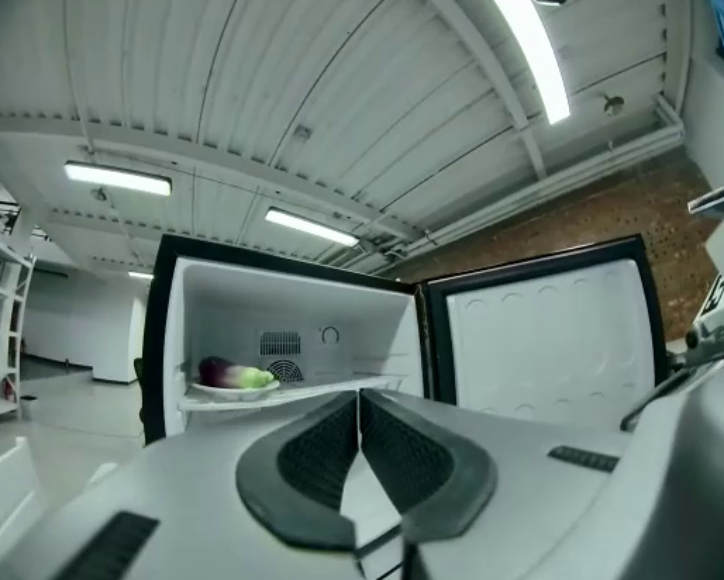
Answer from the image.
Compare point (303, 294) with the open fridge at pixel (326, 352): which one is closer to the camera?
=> Looks like point (303, 294).
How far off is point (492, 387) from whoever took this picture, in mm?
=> Depth: 294 millimeters.
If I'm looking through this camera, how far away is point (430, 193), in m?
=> Roughly 2.439 meters.
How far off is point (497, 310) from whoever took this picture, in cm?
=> I'd estimate 31.5 centimeters.
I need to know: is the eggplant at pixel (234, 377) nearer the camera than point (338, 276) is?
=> Yes.
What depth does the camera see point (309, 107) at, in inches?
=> Somewhere near 51.5 inches.
